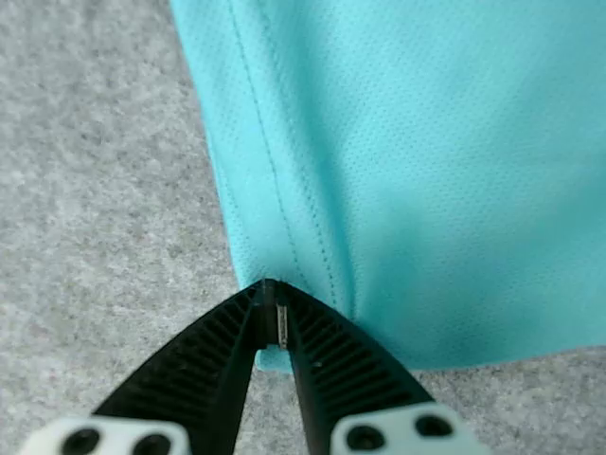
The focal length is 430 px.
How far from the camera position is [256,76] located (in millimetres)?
108

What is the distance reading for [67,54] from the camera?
112 mm

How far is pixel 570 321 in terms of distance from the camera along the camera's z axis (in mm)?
119

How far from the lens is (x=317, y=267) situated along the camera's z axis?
121mm

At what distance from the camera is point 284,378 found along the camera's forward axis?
13.5 cm

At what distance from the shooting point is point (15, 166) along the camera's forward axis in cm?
12.2

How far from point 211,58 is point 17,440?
0.149 meters

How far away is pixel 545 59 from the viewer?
0.102m

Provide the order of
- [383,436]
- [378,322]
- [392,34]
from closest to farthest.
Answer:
1. [383,436]
2. [392,34]
3. [378,322]

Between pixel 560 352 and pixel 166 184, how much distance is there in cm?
12.2

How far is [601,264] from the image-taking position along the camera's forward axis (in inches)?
4.50

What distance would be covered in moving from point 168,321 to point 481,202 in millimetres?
97

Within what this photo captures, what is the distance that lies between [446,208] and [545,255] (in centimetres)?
3.0

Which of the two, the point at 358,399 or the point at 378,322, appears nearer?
the point at 358,399

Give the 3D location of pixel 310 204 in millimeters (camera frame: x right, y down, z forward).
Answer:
(5, -5, 116)

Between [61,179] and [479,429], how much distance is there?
145 mm

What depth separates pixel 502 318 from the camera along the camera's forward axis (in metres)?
0.121

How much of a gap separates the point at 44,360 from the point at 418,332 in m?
0.119

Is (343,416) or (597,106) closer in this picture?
(343,416)

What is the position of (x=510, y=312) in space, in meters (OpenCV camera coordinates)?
(0.061, 0.025, 0.121)

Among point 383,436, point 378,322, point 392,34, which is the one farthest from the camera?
point 378,322

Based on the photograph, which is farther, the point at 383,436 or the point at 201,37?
the point at 201,37

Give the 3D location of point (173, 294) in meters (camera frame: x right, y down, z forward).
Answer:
(-0.035, 0.022, 0.129)
